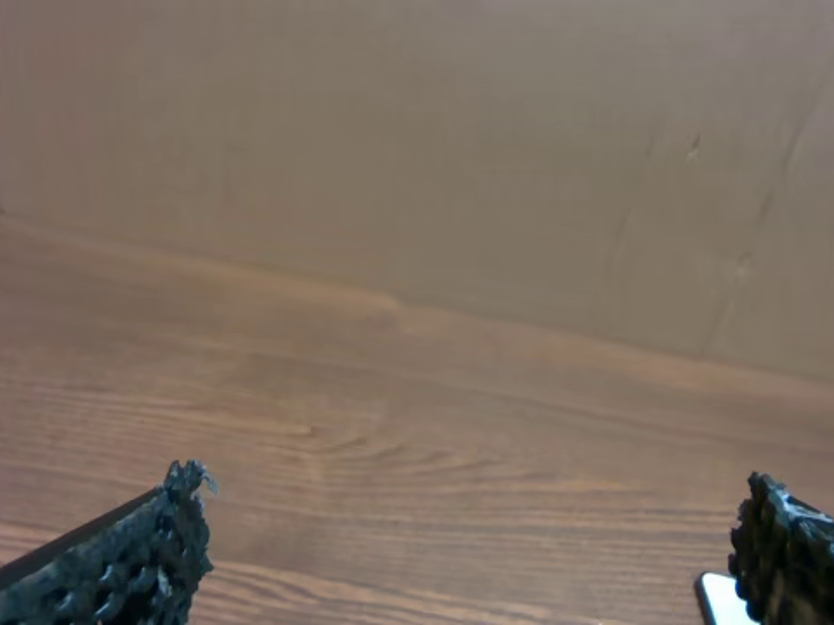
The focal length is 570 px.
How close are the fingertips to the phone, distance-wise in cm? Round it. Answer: 33
